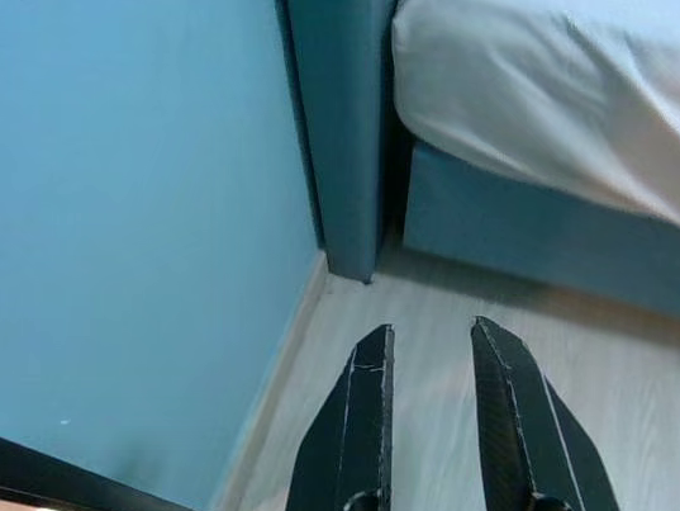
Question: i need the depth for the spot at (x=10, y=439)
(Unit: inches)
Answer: That's 11.8in.

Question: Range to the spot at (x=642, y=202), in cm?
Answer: Looks like 51.7cm.

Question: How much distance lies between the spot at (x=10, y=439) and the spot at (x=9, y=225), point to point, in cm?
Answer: Approximately 12.8cm.

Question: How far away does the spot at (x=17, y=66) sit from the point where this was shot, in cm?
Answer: 24.1cm, roughly.

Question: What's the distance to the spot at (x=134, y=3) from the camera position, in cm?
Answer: It's 30.1cm away.

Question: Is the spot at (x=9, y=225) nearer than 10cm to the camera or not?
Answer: nope

